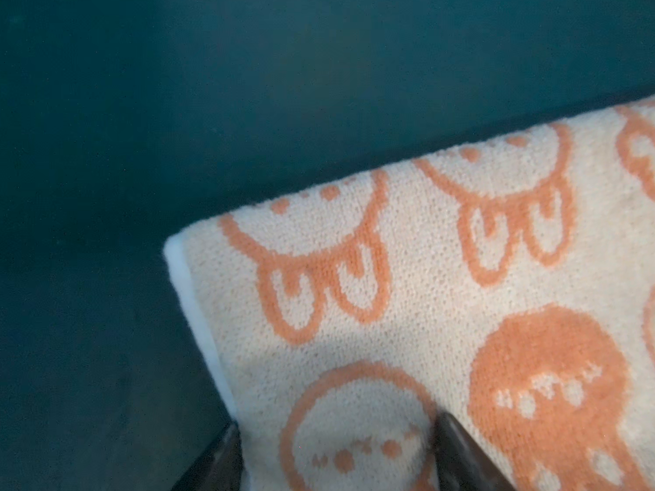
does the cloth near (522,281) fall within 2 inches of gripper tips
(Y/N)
N.
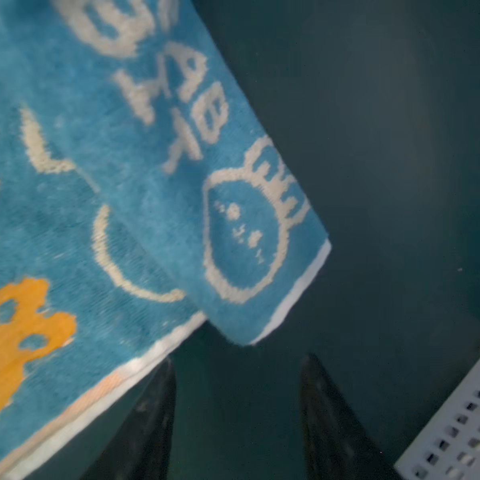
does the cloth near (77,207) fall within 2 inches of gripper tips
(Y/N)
N.
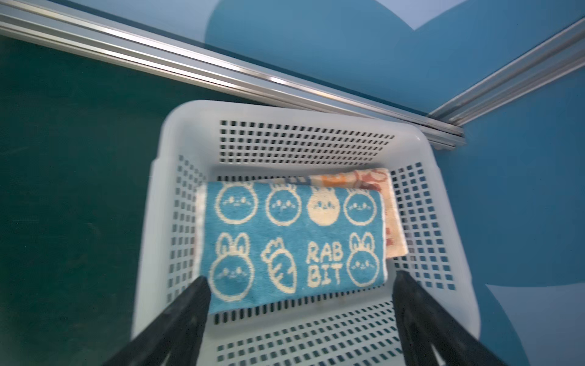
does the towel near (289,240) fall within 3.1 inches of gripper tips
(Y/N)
N.
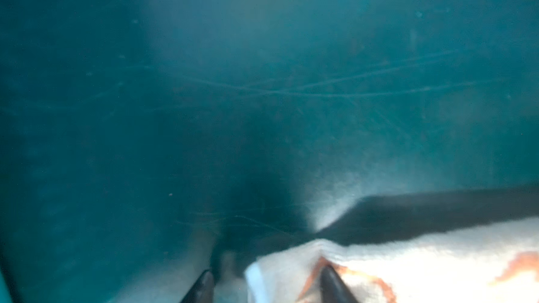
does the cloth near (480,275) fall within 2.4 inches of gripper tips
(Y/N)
N.
